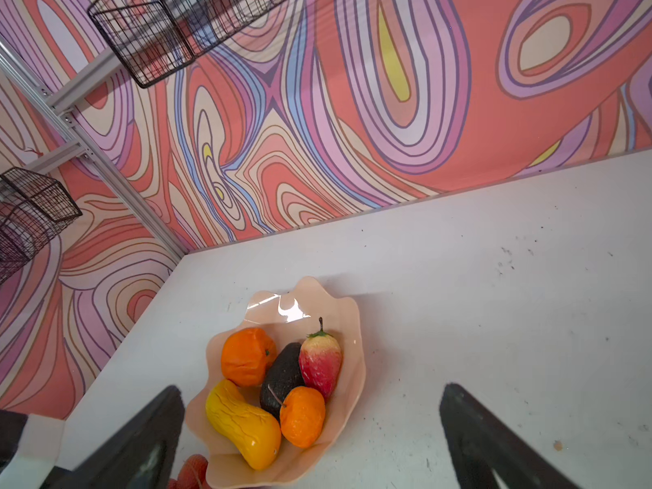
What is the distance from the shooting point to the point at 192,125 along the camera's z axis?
0.604 m

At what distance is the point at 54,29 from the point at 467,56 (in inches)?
31.10

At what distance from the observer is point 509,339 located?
32.5 centimetres

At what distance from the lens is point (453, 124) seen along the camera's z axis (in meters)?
0.500

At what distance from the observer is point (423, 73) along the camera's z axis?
1.518 feet

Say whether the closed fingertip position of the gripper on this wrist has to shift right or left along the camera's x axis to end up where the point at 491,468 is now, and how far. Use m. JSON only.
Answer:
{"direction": "right", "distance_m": 0.050}

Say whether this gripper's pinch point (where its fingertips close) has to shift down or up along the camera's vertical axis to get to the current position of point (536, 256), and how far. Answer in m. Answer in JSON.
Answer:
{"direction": "up", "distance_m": 0.035}

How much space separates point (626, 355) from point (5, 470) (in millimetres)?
469

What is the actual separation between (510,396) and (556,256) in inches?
7.48

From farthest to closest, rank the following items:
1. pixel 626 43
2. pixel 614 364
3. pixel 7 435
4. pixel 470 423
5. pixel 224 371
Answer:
pixel 626 43
pixel 224 371
pixel 614 364
pixel 7 435
pixel 470 423

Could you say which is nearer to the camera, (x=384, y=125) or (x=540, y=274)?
(x=540, y=274)

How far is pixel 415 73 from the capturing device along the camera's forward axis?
466 mm

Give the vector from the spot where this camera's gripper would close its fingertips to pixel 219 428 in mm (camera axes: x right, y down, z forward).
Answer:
(-118, 150, 217)

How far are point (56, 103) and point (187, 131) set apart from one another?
301 millimetres

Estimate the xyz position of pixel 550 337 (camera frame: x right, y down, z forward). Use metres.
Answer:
(0.240, 0.093, 0.312)

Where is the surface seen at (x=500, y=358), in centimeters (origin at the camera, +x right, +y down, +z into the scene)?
(19.0, 11.7, 31.5)

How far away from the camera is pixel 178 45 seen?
0.476m

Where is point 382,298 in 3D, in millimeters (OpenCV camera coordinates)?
(85, 78, 431)

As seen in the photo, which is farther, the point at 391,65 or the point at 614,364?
the point at 391,65

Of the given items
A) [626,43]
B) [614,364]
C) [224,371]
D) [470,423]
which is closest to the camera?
[470,423]

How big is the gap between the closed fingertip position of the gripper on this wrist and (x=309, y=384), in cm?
26.4

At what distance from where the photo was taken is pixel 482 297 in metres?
0.372

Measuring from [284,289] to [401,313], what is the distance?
233mm

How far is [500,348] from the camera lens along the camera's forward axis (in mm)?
323

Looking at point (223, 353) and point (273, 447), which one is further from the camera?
point (223, 353)

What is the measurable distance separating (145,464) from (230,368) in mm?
310

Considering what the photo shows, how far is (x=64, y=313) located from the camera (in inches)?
23.38
